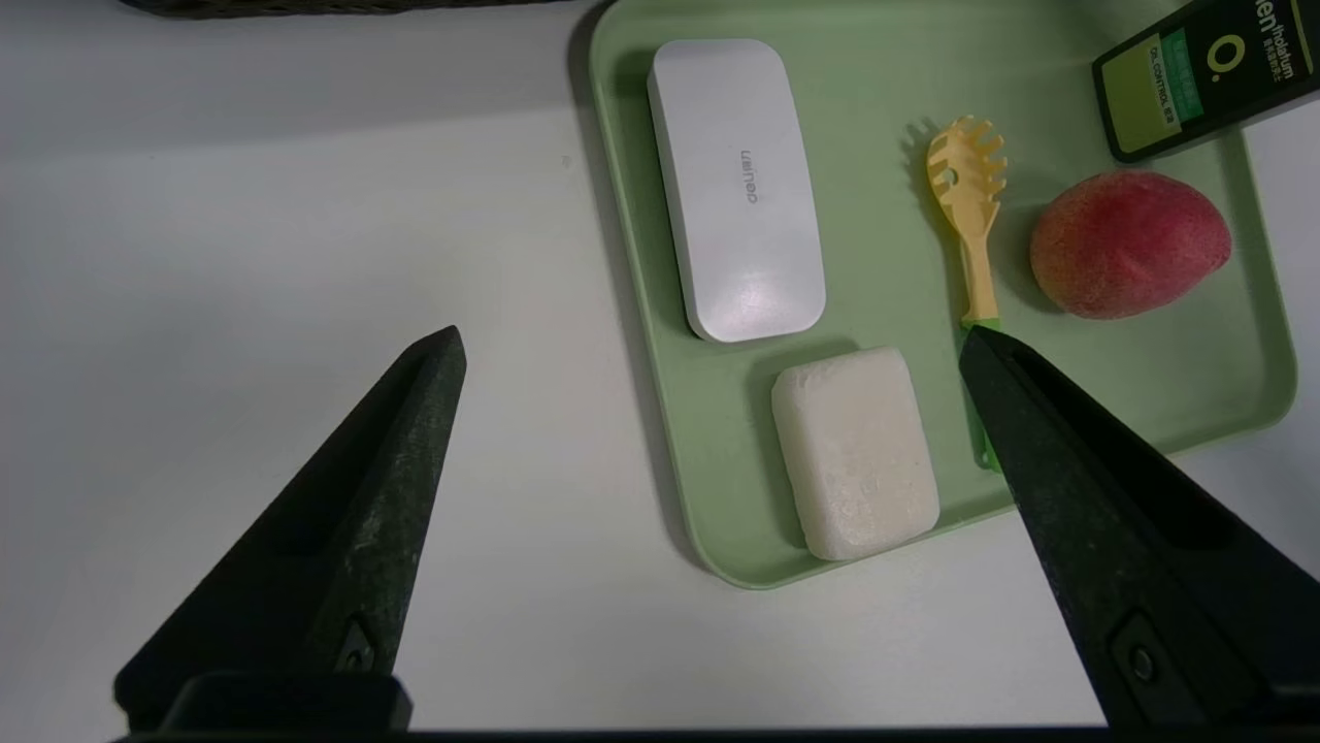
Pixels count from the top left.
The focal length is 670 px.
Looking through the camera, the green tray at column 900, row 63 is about 34 centimetres away.
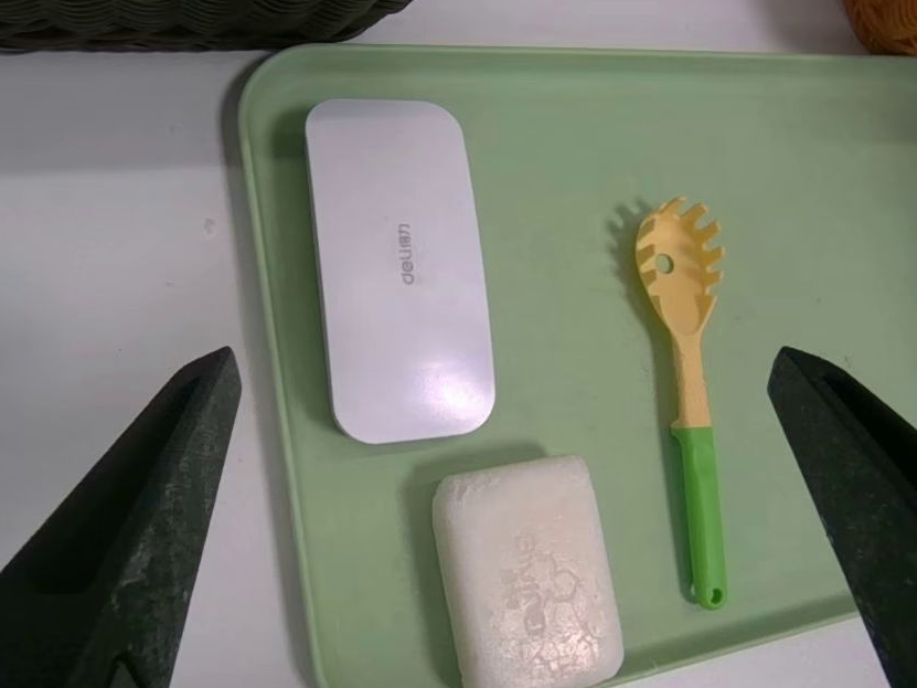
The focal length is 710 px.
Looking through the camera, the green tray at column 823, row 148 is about 36 centimetres away.
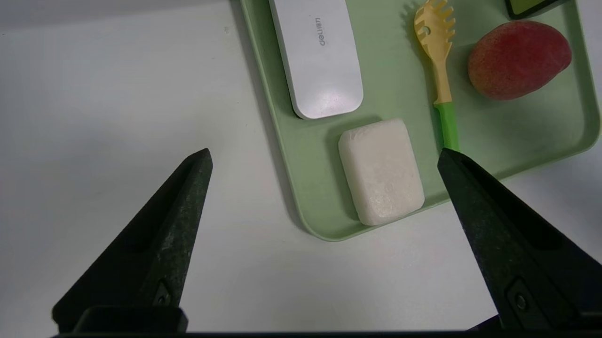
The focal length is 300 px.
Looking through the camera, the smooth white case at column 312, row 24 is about 24 centimetres away.
